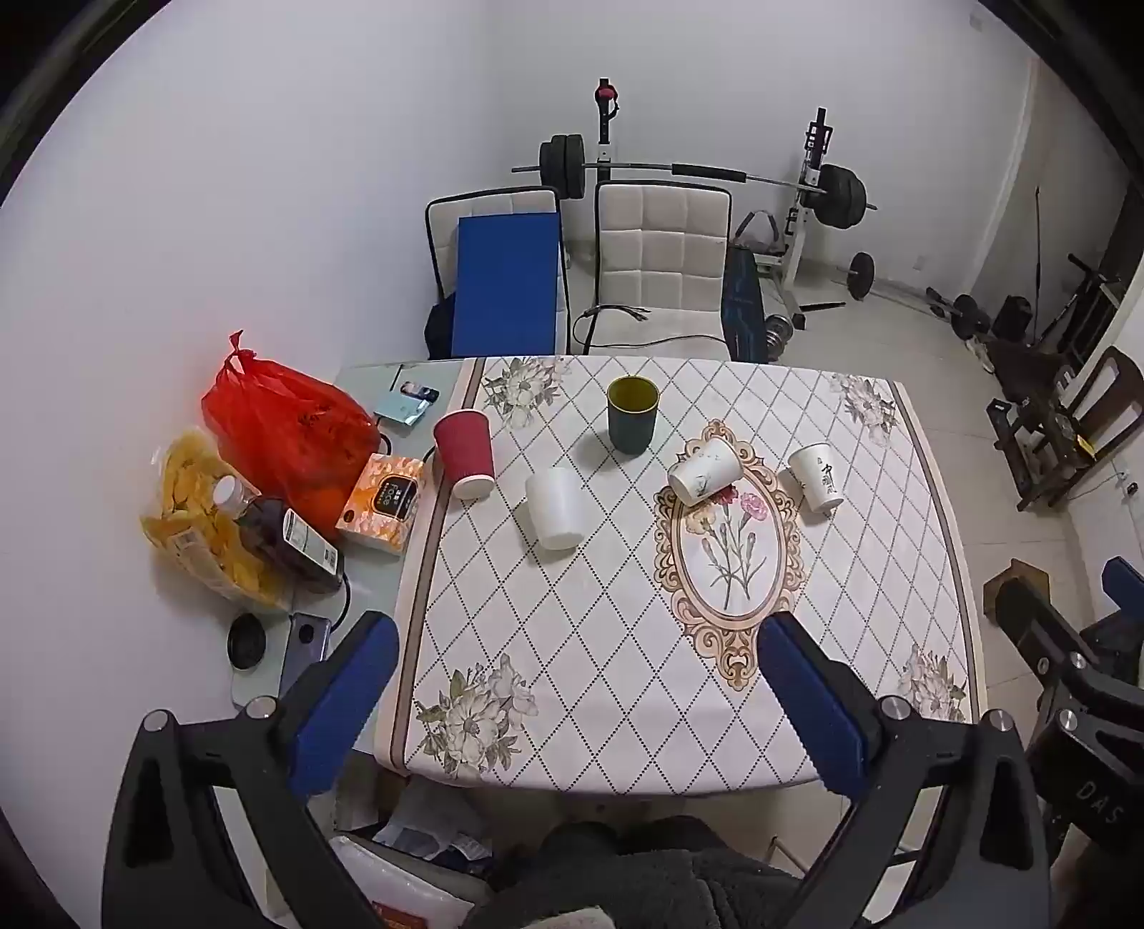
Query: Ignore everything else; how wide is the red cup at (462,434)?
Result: 7.7 centimeters
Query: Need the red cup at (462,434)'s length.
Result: 13.5 centimeters
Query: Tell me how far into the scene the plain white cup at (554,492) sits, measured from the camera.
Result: 57.5 centimeters
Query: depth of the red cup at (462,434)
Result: 62.4 centimeters
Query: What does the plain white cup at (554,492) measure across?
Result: 7.5 centimeters
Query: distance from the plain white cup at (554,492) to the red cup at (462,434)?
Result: 16.8 centimeters
